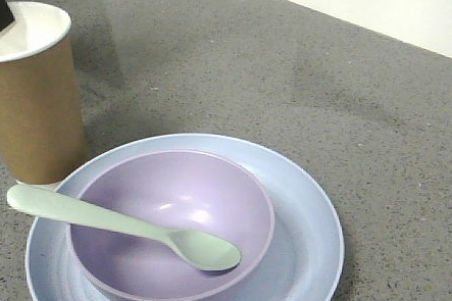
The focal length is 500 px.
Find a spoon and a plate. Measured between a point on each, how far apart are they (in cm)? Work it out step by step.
Spoon: pixel (205, 251), depth ≈ 36.5 cm
Plate: pixel (294, 284), depth ≈ 37.0 cm
Gap across the image ≈ 6.9 cm
Depth gap = 37.0 - 36.5 = 0.5 cm
Total distance = √(gap across the image² + depth gap²) = √(6.9² + 0.5²) = 6.9 cm
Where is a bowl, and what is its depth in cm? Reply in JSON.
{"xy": [173, 188], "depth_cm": 39.0}
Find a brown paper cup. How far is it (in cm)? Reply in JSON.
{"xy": [14, 74], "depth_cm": 33.0}
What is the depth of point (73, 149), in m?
0.409
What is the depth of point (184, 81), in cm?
55.9
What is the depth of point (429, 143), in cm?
49.7
